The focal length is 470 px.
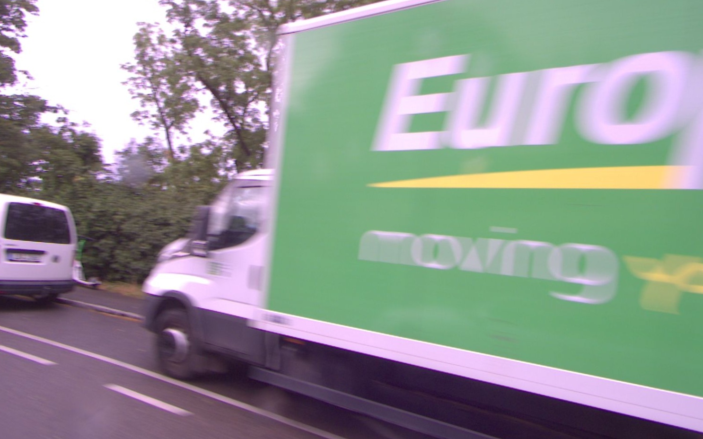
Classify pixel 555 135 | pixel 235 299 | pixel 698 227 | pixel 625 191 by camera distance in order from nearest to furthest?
pixel 698 227
pixel 625 191
pixel 555 135
pixel 235 299

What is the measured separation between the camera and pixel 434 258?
122 inches

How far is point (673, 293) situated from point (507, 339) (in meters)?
0.89

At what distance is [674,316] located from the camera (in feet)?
7.66

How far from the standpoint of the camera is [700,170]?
2387 mm

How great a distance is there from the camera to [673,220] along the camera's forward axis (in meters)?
2.41

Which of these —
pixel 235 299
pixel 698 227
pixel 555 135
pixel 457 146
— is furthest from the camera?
pixel 235 299

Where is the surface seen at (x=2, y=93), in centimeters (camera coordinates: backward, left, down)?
(-1673, 1201, -413)

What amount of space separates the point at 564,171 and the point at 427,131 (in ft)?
3.11

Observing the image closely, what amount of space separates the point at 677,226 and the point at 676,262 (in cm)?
18

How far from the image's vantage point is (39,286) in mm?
7683

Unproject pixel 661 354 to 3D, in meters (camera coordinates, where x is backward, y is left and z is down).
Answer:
(-2.34, -1.60, 0.67)

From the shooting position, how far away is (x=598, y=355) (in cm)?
248

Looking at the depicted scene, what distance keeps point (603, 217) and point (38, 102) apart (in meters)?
20.1

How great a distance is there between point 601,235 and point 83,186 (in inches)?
499

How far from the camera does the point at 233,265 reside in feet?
15.1

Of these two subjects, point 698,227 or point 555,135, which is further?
point 555,135

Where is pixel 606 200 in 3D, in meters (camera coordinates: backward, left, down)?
(-2.60, -1.43, -0.10)

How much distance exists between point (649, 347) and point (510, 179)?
3.88 ft

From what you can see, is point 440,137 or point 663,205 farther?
point 440,137

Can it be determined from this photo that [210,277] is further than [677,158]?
Yes

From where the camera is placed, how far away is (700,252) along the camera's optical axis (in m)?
2.32

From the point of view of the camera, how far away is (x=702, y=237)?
2331 mm
